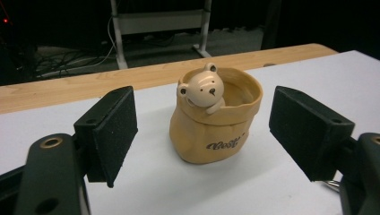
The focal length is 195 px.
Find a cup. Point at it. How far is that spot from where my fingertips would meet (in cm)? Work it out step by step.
Where the fingertips would meet: at (207, 111), depth ≈ 11.2 cm
Cup: at (215, 121), depth ≈ 16.2 cm
Forward = object depth - fingertip depth = 16.2 - 11.2 = 5.0 cm
Right of the fingertips ≈ 1.1 cm
Down from the fingertips ≈ 0.9 cm
Total distance = √(forward² + right² + down²) = √(5.0² + 1.1² + 0.9²) = 5.2 cm
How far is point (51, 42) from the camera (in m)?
1.475
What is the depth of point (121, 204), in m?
0.167
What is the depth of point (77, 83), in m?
0.323
